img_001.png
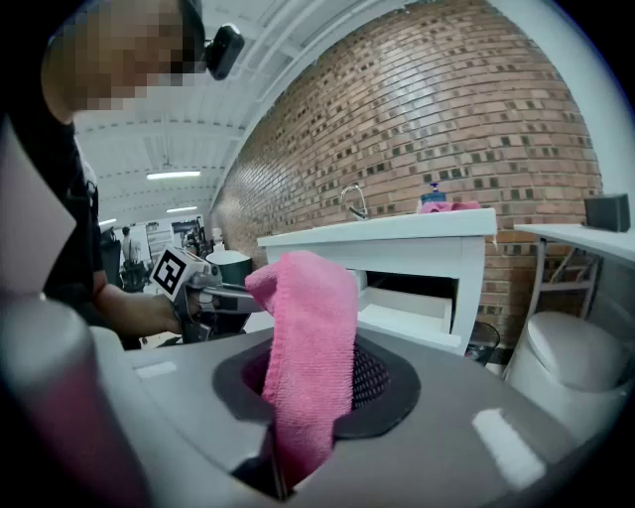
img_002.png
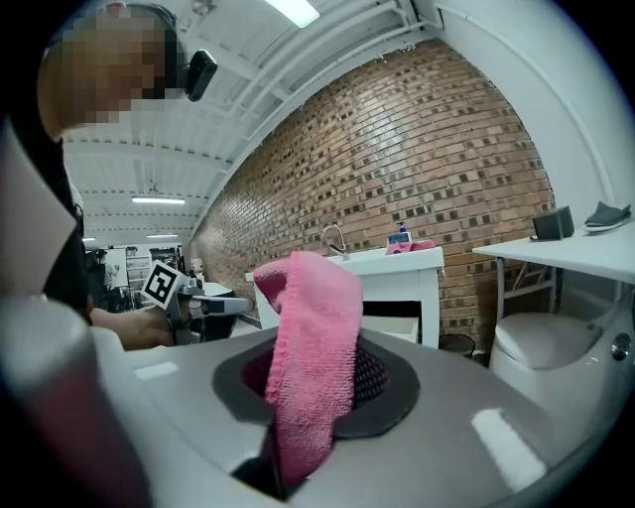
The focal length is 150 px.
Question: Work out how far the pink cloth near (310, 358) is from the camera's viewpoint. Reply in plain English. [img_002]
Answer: The z-distance from the camera to the pink cloth near (310, 358) is 63 millimeters.

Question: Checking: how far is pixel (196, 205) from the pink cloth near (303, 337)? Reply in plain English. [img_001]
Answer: The vector from pixel (196, 205) to the pink cloth near (303, 337) has a length of 6566 millimeters.

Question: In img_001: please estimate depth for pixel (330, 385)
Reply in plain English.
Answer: Pixel (330, 385) sits 66 millimeters from the camera.

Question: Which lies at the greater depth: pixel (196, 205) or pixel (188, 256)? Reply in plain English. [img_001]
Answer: Comparing how far pixel (196, 205) and pixel (188, 256) are from the camera, the farther is pixel (196, 205).

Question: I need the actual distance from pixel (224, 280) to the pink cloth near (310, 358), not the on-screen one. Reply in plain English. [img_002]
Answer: The real-world distance between pixel (224, 280) and the pink cloth near (310, 358) is approximately 3240 millimeters.

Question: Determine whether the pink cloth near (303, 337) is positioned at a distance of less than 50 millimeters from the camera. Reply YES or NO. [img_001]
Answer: NO

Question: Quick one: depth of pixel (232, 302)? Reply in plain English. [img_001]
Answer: In camera coordinates, pixel (232, 302) has a depth of 196 millimeters.

